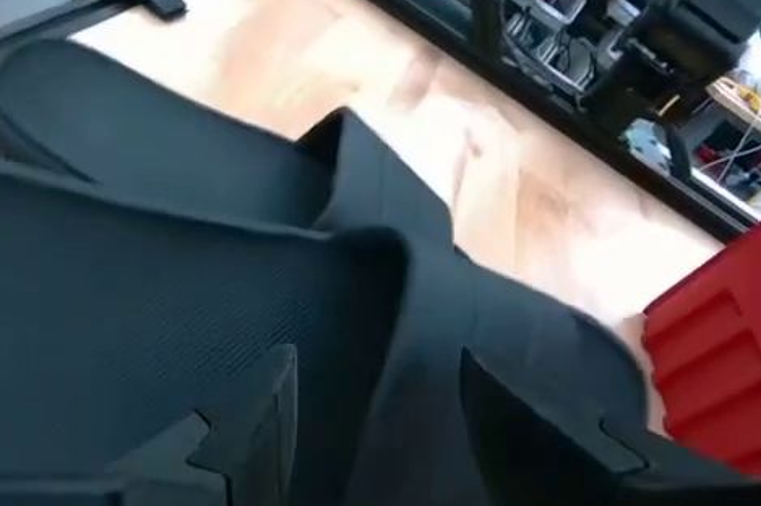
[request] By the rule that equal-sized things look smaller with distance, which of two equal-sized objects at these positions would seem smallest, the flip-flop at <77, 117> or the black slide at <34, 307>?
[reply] the flip-flop
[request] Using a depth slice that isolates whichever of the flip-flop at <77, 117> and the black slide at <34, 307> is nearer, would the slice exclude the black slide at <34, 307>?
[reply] no
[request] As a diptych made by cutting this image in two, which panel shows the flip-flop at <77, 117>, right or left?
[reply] left
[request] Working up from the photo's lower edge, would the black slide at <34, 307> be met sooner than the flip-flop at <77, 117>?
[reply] yes
